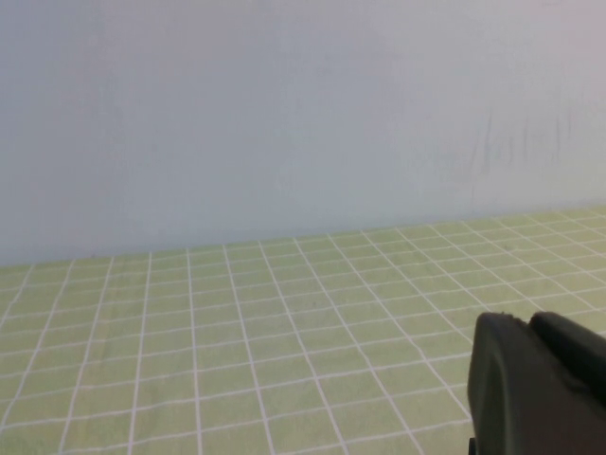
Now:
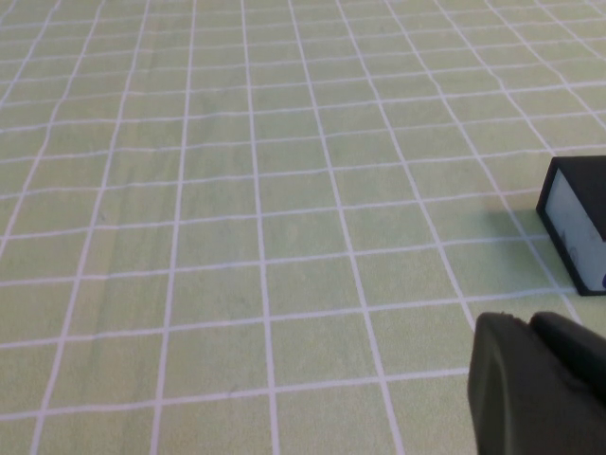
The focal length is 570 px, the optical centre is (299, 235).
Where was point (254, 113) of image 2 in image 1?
[200, 399]
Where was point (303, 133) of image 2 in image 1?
[247, 417]
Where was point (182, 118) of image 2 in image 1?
[130, 411]
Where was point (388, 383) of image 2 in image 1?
out of view
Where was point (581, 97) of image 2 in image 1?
hidden
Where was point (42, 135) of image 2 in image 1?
out of view
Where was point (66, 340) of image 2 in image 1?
out of view
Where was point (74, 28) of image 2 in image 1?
[31, 322]
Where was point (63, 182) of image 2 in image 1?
out of view
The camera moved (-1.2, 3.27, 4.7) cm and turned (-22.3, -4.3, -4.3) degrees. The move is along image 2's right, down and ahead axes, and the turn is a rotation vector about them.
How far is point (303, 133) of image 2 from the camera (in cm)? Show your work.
Same point in image 1: (247, 417)
Lens distortion: small
With the camera's turn undone = (247, 417) rotated by (22.3, 4.3, 4.3) degrees = (287, 186)
Parallax in y = 186 - 133 = 53 px
Pixels from centre = 186 - 235 = -49 px
Depth = (focal length × move down - pixels from centre × move ahead) / parallax = (570 × 3.27 - (-49) × 4.7) / 53 = (1863.9 - (-230.3)) / 53 = 2094.2 / 53 = 39.5 cm
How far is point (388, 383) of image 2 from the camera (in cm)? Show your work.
Same point in image 1: out of view, so can't triangulate
Depth ≈ 25.0 cm
